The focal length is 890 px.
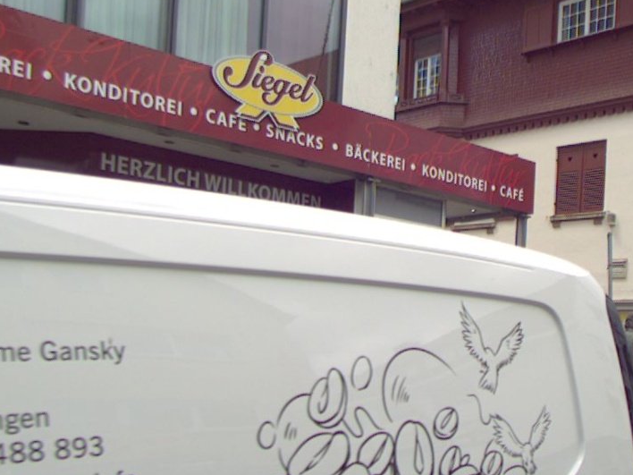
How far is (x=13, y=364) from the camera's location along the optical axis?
52.7 inches

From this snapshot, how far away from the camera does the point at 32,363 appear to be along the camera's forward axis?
1.36 meters

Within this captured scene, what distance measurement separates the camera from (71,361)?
1.41 metres

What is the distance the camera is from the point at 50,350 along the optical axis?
1382 mm
